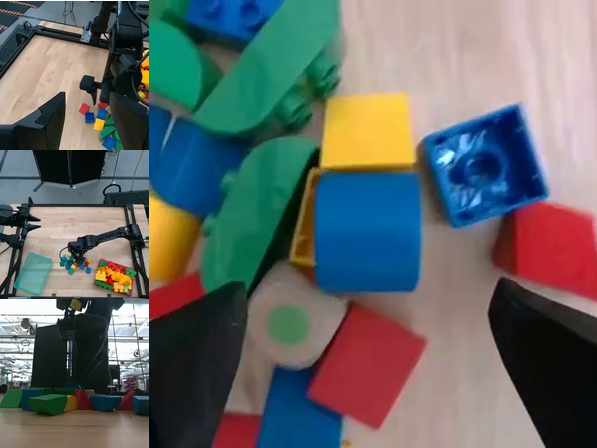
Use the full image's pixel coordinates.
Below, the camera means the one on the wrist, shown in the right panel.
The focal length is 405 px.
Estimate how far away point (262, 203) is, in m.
0.133
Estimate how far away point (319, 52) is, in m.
0.126
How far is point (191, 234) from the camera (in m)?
0.154
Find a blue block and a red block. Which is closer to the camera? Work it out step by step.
Blue block: pixel (366, 233), depth ≈ 11.6 cm
Red block: pixel (368, 365), depth ≈ 14.2 cm
Compare the depths: 11.6 < 14.2
Answer: blue block
